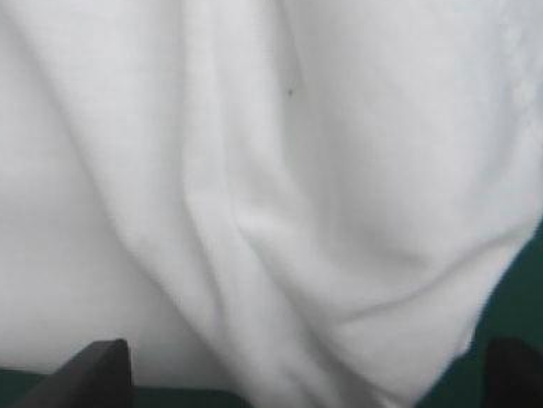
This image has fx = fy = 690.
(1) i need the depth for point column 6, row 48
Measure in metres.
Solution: I'd estimate 0.144m.
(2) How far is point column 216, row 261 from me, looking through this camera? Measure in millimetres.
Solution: Roughly 132mm.
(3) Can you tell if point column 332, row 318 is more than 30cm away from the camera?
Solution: nope
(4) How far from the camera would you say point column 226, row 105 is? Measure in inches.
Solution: Somewhere near 5.1in.
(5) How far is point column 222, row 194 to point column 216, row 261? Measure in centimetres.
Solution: Around 1.3cm, point to point.
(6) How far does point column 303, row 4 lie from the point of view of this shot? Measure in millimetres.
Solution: Maybe 114mm.
